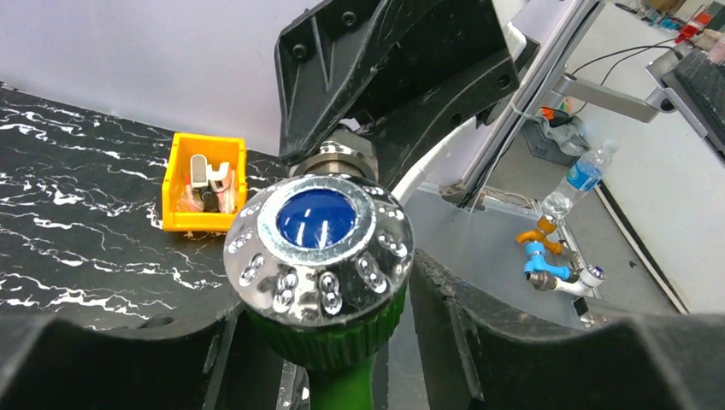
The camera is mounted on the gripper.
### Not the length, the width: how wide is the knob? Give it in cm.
4.2

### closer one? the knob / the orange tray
knob

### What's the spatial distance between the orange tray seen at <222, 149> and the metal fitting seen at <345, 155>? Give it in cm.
58.3

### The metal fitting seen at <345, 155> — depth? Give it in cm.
14.4

